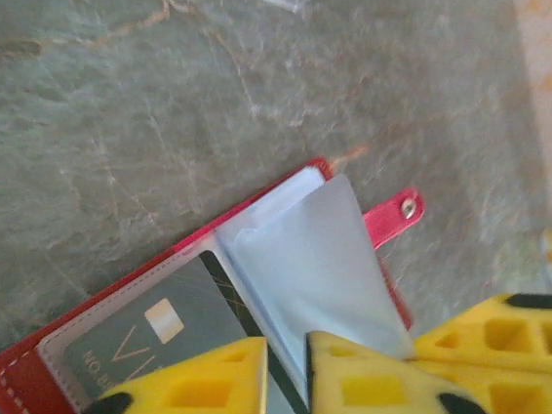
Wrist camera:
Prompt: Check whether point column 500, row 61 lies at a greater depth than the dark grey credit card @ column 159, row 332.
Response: Yes.

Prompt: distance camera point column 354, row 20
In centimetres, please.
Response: 24.8 centimetres.

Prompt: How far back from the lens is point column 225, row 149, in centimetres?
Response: 15.8 centimetres.

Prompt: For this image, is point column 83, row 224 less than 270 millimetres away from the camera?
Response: Yes.

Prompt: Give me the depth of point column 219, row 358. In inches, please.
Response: 3.1 inches.

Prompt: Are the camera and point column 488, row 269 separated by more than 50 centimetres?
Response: No.

